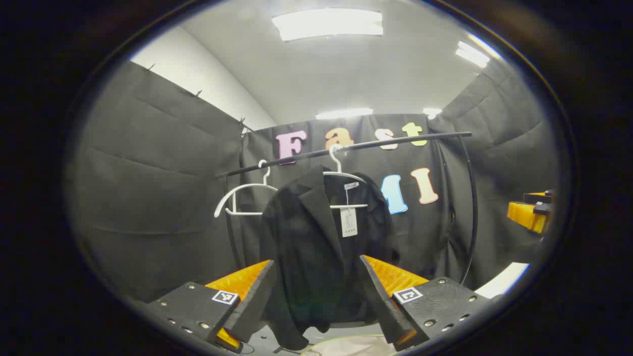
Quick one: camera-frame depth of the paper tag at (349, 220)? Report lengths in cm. 47 centimetres.
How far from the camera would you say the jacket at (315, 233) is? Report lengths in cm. 32 centimetres.
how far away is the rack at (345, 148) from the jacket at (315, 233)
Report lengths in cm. 30 centimetres.
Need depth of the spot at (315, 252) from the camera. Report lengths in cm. 31 centimetres.
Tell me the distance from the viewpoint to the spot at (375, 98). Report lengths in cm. 239 centimetres.
